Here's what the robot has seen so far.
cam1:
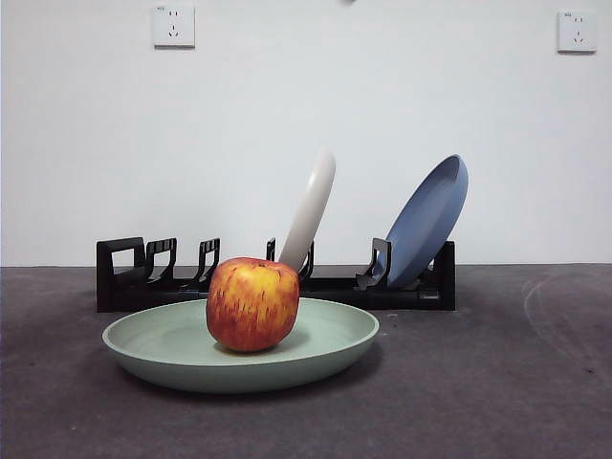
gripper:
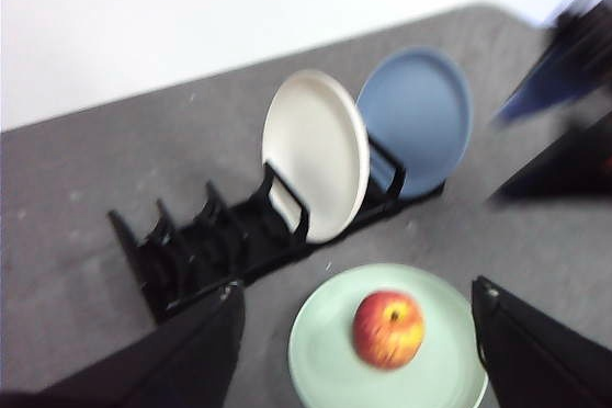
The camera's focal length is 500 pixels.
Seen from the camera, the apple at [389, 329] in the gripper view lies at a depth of 480 mm.
